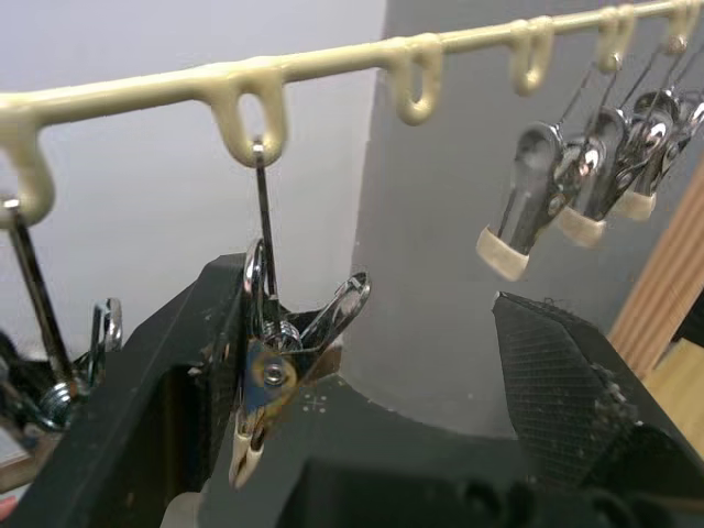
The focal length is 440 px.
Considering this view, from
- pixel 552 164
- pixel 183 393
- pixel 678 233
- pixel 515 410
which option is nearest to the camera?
pixel 183 393

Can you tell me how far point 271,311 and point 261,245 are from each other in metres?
0.014

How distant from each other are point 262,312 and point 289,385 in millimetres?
18

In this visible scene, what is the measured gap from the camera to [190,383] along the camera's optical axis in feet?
0.209

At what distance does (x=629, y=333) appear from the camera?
46.7 cm

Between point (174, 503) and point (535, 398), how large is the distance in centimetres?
6.5

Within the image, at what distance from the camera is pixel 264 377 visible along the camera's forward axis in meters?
0.091

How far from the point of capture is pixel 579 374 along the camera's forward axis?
70 millimetres

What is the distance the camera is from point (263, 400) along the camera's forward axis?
0.091 metres

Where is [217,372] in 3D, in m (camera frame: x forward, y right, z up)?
(0.066, -0.020, -0.017)

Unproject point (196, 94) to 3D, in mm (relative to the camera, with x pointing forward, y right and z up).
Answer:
(92, -32, 35)

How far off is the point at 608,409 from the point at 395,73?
9.9 centimetres

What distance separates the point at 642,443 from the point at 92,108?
0.370 feet

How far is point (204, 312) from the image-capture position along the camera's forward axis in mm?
72

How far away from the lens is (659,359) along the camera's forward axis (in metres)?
0.437

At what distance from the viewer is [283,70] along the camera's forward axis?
4.28 inches

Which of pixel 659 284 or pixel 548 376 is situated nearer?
pixel 548 376

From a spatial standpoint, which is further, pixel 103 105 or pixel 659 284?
pixel 659 284

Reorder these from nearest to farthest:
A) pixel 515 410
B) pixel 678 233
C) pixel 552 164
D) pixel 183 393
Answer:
pixel 183 393
pixel 515 410
pixel 552 164
pixel 678 233

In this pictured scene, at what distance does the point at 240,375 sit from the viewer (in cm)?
8.5

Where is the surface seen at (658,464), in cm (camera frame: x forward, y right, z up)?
(6.0, 4.3, -2.8)

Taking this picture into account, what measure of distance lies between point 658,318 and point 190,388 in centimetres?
48.9

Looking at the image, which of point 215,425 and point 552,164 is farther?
point 552,164
